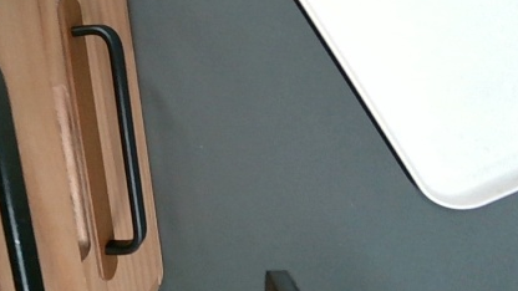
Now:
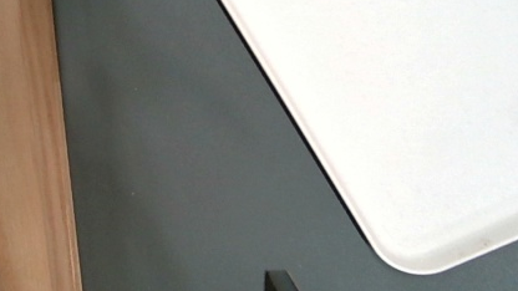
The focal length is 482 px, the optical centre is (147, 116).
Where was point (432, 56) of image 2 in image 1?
[476, 15]
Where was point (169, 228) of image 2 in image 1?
[234, 175]
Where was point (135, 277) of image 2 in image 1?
[204, 219]
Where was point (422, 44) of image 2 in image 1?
[466, 4]
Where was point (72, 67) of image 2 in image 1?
[144, 36]
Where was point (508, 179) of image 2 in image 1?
out of view
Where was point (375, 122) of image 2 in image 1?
[421, 76]
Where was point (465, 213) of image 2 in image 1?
[503, 154]
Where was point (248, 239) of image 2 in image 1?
[305, 182]
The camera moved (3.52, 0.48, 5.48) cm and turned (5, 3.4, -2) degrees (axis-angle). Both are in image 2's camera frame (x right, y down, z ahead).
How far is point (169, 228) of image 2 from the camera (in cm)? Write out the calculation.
In image 1: (234, 175)
Lens distortion: small
With the camera's turn undone = (234, 175) rotated by (-5, -3.4, 2) degrees = (203, 220)
Disparity in x = 203 - 169 = 34 px
Pixels from centre = 203 - 147 = 56 px
Depth = (focal length * move right - pixels from centre * move ahead) / disparity = (482 * 3.52 - 56 * 5.48) / 34 = (1696.64 - 306.88) / 34 = 1389.76 / 34 = 40.9 cm
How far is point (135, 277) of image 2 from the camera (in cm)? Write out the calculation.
In image 1: (204, 219)
Lens distortion: small
With the camera's turn undone = (204, 219) rotated by (-5, -3.4, 2) degrees = (172, 265)
Disparity in x = 172 - 135 = 37 px
Pixels from centre = 172 - 147 = 25 px
Depth = (focal length * move right - pixels from centre * move ahead) / disparity = (482 * 3.52 - 25 * 5.48) / 37 = (1696.64 - 137) / 37 = 1559.64 / 37 = 42.2 cm
